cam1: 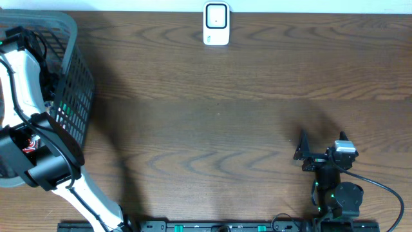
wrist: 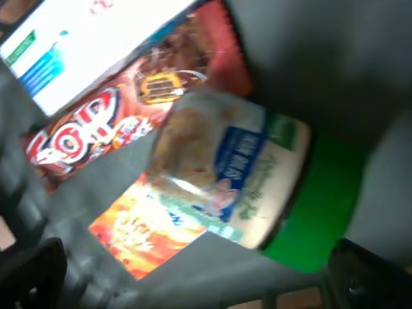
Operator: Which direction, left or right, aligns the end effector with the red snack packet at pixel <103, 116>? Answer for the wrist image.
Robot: left
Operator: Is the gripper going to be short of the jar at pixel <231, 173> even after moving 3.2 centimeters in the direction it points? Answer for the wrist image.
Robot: no
